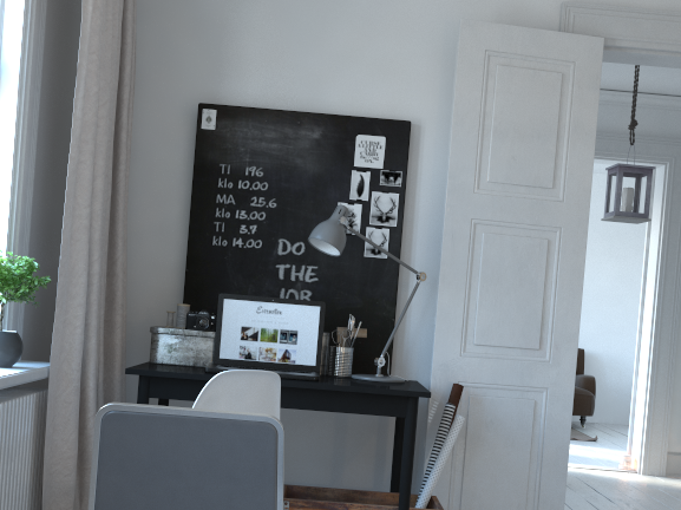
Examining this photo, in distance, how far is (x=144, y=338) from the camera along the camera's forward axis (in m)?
4.72

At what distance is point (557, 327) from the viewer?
15.2ft

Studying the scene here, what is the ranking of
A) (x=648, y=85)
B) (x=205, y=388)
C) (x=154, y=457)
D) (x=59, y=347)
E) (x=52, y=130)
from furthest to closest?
(x=648, y=85) → (x=52, y=130) → (x=59, y=347) → (x=205, y=388) → (x=154, y=457)

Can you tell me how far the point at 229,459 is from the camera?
233 centimetres

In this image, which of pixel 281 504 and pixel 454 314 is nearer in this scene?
pixel 281 504

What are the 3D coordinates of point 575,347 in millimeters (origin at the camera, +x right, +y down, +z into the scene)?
(1053, 415, 4658)

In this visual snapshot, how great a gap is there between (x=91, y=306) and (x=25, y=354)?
397 millimetres

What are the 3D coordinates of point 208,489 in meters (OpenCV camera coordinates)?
(-0.30, 0.53, 2.35)

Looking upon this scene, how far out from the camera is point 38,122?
13.3 feet

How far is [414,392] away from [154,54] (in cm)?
199

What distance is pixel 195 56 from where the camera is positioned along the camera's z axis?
478cm

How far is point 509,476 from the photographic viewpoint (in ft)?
15.0

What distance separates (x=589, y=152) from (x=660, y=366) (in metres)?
3.50

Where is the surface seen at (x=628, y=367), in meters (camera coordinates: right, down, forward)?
(3.26, 1.27, 11.73)

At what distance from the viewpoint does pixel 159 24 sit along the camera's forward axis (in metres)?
4.79

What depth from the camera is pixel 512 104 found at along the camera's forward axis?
4651 mm

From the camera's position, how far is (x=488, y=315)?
4.59 meters

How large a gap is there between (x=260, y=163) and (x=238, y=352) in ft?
2.93

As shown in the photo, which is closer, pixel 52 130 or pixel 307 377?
pixel 307 377

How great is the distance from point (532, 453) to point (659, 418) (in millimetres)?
3445

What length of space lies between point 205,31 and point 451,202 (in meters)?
1.35

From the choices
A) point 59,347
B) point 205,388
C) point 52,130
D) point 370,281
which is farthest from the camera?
point 370,281

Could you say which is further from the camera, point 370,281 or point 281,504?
point 370,281
